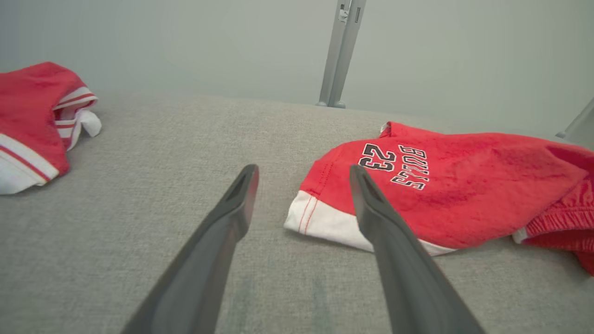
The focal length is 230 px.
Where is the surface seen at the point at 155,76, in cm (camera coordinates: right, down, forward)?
(-39.0, -23.2, 61.5)

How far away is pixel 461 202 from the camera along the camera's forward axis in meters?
0.182

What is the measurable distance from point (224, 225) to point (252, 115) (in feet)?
0.870

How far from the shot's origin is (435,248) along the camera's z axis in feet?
0.560

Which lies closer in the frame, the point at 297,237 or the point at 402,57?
the point at 297,237

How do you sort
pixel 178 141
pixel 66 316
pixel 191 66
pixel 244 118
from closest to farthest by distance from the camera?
pixel 66 316 → pixel 178 141 → pixel 244 118 → pixel 191 66

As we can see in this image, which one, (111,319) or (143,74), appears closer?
(111,319)

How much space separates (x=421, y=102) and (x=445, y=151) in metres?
0.607

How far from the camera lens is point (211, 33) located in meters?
0.563

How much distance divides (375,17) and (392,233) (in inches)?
26.10

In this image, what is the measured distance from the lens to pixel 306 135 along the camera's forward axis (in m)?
0.291

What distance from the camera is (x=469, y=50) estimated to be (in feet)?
2.096

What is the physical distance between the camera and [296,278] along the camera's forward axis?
0.503ft

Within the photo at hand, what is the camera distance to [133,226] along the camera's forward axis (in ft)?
0.545

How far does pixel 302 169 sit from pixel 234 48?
0.495 meters

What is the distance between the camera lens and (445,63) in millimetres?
659

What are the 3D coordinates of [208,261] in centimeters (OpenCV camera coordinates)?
(-2.5, 2.9, 6.4)

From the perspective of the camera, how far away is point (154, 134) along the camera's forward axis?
25.6cm

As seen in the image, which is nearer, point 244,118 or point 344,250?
point 344,250

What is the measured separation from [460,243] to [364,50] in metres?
0.591

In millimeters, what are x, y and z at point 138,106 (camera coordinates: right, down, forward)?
(-218, -73, 306)

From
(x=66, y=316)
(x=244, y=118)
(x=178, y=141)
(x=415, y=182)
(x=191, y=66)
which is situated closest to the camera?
(x=66, y=316)

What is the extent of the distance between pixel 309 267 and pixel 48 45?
33.03 inches
